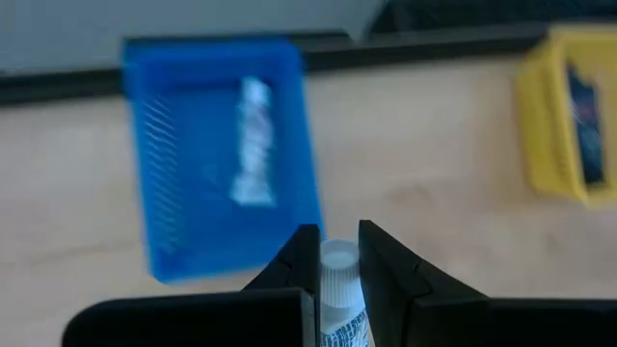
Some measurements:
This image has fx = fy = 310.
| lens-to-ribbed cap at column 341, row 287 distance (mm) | 94 |
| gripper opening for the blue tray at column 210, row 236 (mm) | 113 |
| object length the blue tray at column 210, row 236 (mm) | 160 |
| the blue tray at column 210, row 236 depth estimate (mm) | 252 |
